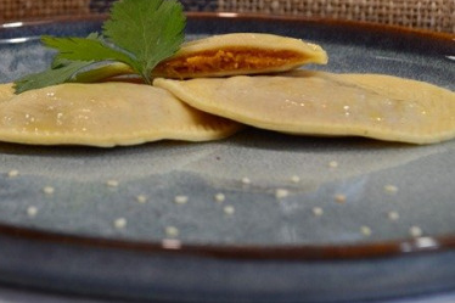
Operator: Quick one: depth of the fresh parsley sprig?
Robot: 436 millimeters.
Operator: How far is the spot at (394, 119) from where the picture was taken?
Robot: 405 millimeters.
Operator: need distance the spot at (395, 168) to the ravioli @ (78, 113)
Robot: 84 millimeters.
Operator: What distance is the spot at (280, 124) from the camera at?
Robot: 399 millimeters.
Operator: If you stretched a string from the spot at (57, 189) straight to the fresh parsley sprig @ (117, 43), how long would it be?
Robot: 75 millimeters.
Operator: How far does the camera sit from the ravioli @ (78, 113)?
Robot: 402 millimeters.
